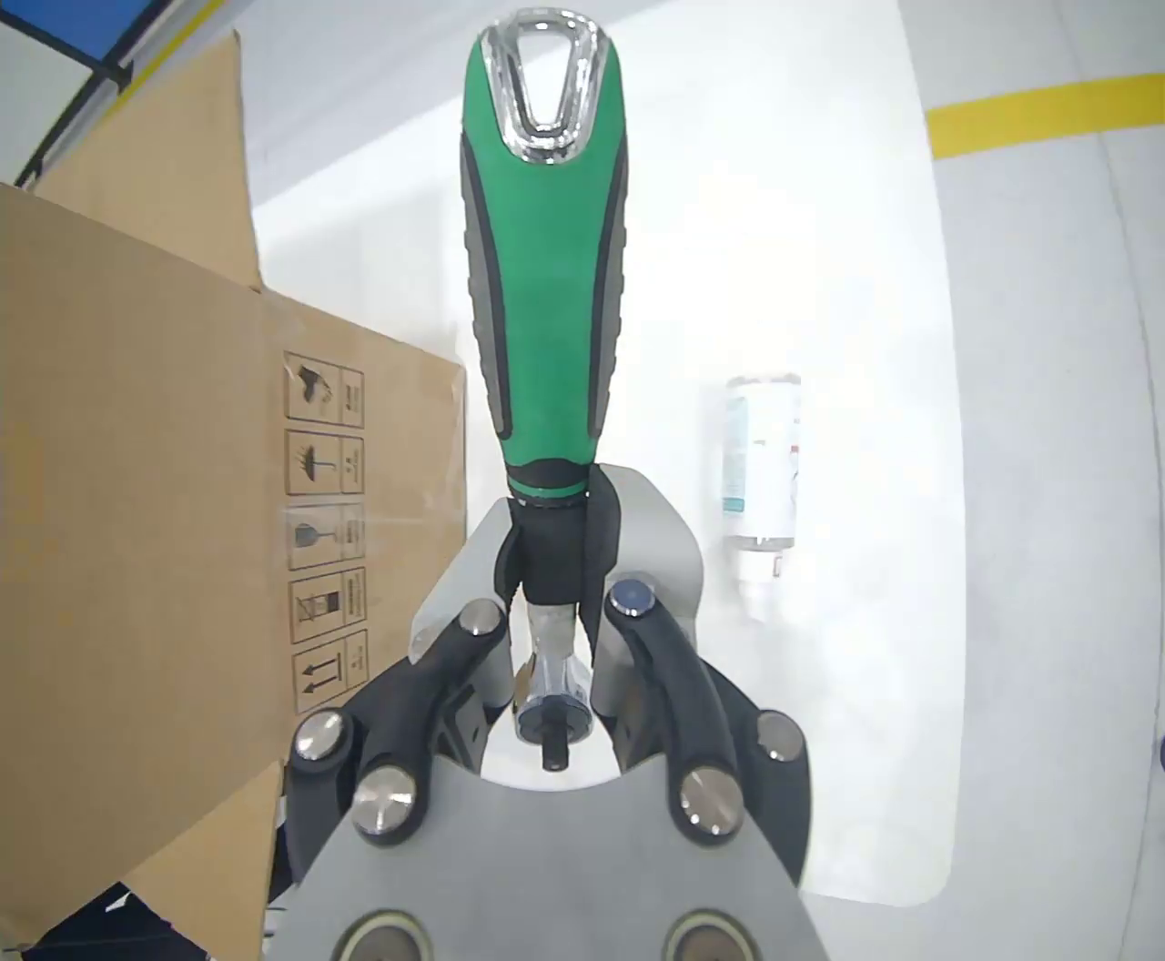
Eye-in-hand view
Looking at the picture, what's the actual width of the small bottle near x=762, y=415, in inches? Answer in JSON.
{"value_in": 1.5}
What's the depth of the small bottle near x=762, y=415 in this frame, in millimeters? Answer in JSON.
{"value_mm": 228}
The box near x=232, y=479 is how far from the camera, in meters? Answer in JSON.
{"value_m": 0.185}
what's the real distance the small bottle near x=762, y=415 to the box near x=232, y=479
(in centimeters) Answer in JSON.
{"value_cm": 25.5}
